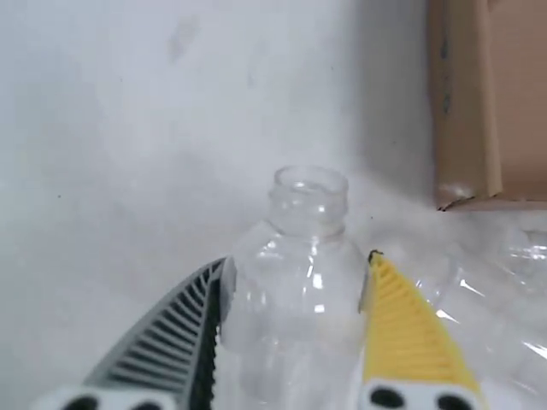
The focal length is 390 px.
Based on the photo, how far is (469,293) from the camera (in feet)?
0.570

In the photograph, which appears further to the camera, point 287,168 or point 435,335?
point 287,168

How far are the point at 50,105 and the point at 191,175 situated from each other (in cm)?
8.7

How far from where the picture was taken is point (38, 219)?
19.7cm

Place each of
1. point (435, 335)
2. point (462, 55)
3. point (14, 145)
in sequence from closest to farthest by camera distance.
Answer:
point (435, 335) < point (462, 55) < point (14, 145)

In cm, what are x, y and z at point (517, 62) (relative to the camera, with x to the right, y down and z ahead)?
(11.6, -6.8, 18.3)

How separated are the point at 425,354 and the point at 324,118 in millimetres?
129

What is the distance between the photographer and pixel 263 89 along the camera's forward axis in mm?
197

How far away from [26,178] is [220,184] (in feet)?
0.337

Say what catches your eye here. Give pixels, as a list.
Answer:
- clear bottle [295, 300]

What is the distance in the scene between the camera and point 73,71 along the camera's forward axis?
208mm

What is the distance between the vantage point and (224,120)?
196 millimetres

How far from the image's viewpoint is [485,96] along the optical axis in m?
0.125

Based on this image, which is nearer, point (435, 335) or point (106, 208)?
point (435, 335)

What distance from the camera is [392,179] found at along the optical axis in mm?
184

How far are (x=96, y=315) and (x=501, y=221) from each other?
0.641 feet

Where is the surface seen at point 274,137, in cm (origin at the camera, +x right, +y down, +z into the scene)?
(0.0, -3.4, 19.2)

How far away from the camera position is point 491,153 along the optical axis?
12.1 centimetres
